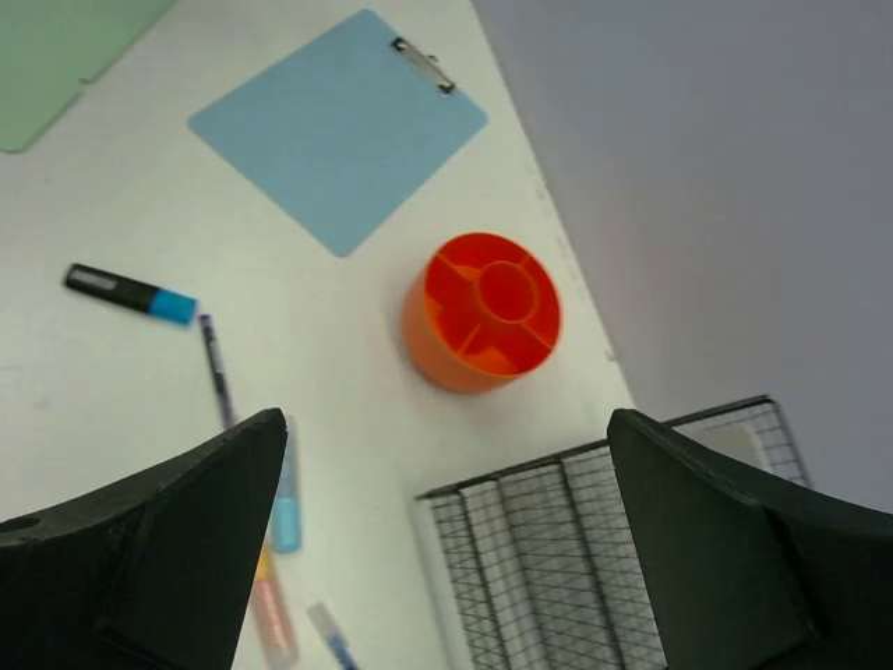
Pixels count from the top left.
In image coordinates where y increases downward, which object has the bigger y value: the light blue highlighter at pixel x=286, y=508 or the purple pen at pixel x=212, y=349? the light blue highlighter
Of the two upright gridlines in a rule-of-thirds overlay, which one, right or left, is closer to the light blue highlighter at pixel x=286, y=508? left
